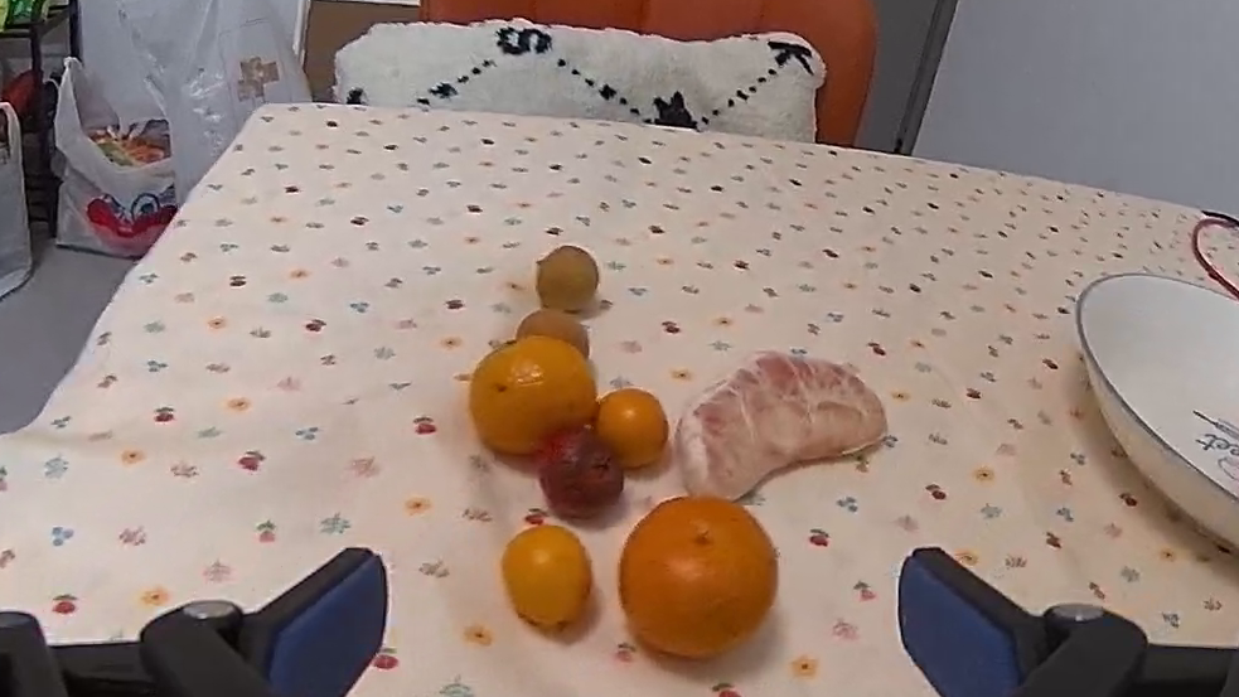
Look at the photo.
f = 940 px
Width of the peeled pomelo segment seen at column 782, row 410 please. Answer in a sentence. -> The physical width of the peeled pomelo segment seen at column 782, row 410 comes out to 39 mm.
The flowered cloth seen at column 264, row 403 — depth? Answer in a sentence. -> The scene depth at the flowered cloth seen at column 264, row 403 is 294 mm.
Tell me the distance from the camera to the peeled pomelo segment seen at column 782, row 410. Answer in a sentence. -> The estimated depth of the peeled pomelo segment seen at column 782, row 410 from the camera is 320 mm.
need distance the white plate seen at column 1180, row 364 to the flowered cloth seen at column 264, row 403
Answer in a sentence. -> From the white plate seen at column 1180, row 364 to the flowered cloth seen at column 264, row 403 it is 412 mm.
